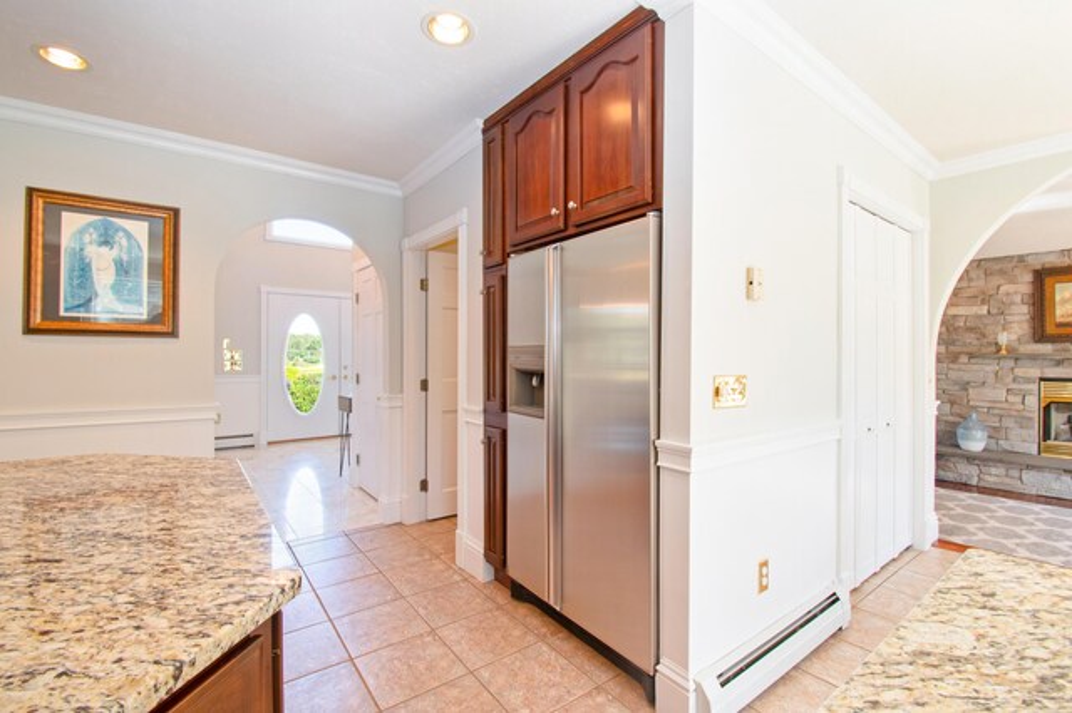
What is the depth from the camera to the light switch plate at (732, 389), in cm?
176.8
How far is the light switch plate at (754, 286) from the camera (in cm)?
182.9
